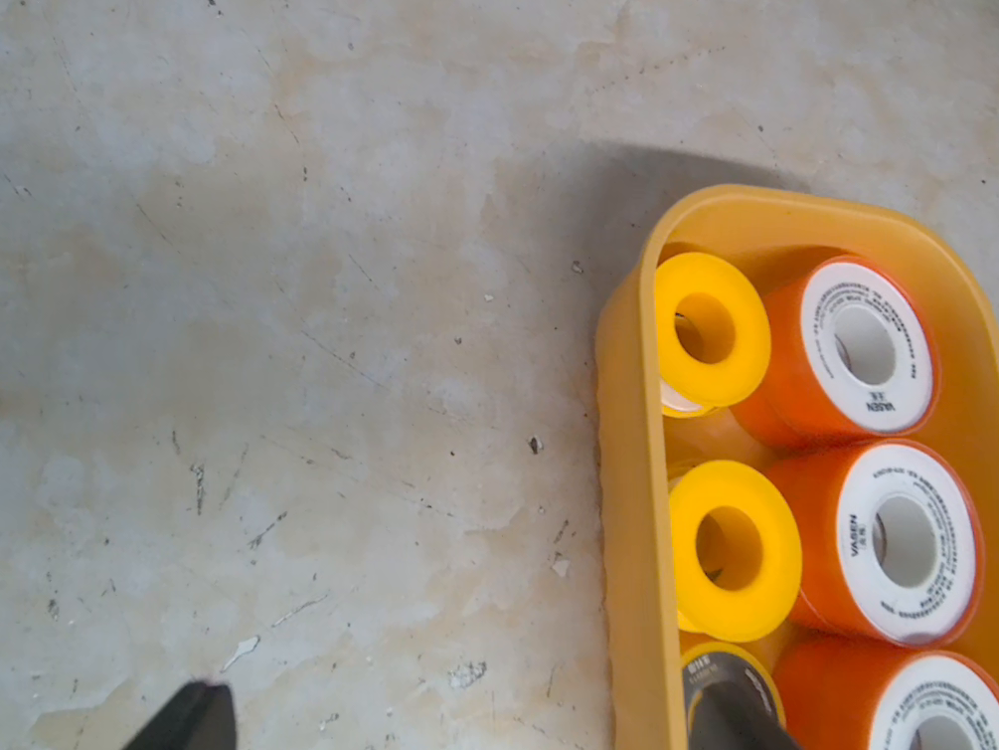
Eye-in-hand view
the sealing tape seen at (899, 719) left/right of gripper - right
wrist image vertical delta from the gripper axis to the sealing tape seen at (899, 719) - down 4.8 inches
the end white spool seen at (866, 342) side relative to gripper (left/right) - right
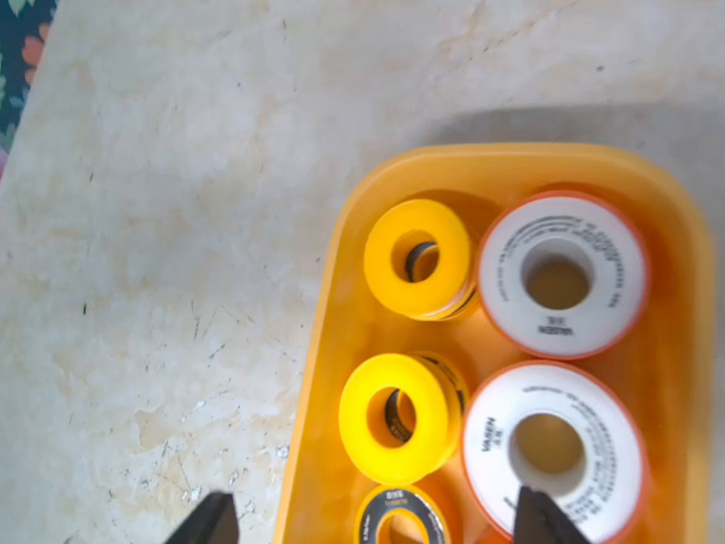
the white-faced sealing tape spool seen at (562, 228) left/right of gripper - right
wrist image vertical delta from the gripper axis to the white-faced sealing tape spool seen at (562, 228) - up 0.6 inches
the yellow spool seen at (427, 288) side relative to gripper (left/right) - right
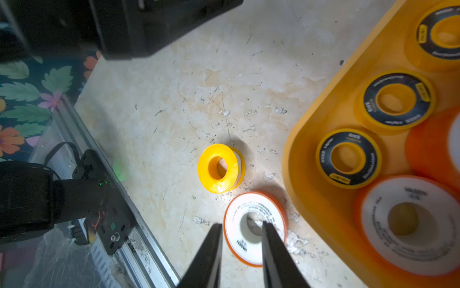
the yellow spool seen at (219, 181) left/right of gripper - left
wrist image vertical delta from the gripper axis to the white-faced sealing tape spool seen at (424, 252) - down 1.3 inches
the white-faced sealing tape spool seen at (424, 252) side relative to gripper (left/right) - right
